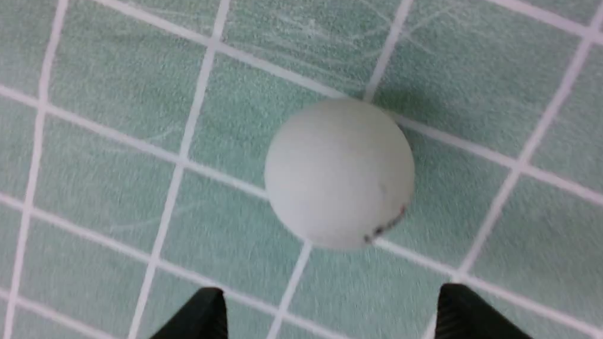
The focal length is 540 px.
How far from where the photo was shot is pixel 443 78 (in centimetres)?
15.3

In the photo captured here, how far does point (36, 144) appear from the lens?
183 millimetres

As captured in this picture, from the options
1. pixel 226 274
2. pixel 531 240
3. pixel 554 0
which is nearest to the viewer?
pixel 554 0

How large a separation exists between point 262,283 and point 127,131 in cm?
6.8

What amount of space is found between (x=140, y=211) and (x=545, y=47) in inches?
5.30

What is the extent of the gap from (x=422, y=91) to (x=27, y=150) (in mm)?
131

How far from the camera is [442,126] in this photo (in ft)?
0.517

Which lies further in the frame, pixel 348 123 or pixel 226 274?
pixel 226 274

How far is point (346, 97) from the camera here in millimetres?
159

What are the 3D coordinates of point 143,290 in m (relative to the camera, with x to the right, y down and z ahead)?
(-0.057, 0.044, 0.195)

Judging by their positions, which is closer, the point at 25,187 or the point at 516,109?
the point at 516,109

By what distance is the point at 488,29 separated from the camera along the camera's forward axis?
0.484 feet

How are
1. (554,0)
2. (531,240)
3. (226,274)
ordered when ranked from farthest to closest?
(226,274) → (531,240) → (554,0)

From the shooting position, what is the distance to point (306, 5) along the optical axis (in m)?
0.154

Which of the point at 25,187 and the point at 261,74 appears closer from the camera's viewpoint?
the point at 261,74

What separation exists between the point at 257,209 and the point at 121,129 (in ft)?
0.166

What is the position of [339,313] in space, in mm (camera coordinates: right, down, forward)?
(13, 49, 183)

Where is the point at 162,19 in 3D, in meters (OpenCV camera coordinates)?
(-0.041, -0.044, 0.162)

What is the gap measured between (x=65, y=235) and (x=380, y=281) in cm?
11.1

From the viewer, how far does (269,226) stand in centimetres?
17.7

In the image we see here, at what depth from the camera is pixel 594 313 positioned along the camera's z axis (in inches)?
6.55

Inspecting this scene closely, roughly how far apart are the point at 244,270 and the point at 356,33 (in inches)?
3.40

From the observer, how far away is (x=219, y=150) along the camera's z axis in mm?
172
